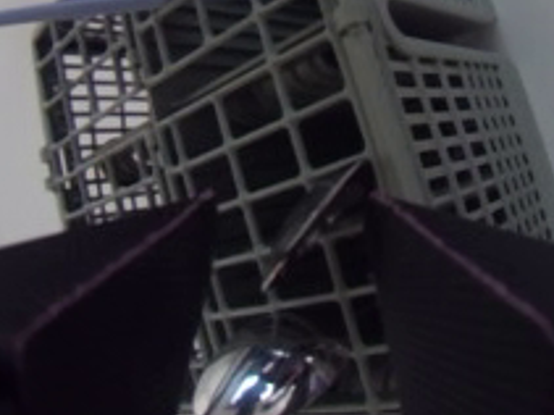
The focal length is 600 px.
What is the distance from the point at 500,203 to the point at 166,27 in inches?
4.41

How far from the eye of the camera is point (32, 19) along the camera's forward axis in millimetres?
141

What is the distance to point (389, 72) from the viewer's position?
0.133 metres

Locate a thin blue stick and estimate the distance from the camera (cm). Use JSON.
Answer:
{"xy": [69, 11], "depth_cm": 14.6}

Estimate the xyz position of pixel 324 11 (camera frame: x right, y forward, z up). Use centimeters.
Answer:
(1.1, 12.9, 4.4)

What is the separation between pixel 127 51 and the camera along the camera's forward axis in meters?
0.178

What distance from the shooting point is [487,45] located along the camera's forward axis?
0.218 meters

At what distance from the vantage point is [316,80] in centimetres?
13.7

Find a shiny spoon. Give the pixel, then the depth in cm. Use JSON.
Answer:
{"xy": [258, 387], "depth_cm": 13.0}

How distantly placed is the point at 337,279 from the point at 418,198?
1.08 inches

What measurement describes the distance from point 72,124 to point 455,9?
14.4cm

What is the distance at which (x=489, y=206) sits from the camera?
16.3 centimetres

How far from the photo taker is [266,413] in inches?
5.09

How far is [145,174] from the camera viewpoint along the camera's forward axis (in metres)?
0.179

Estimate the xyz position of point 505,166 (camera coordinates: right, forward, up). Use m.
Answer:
(0.072, 0.179, 0.011)

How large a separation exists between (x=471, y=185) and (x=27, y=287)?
0.128m
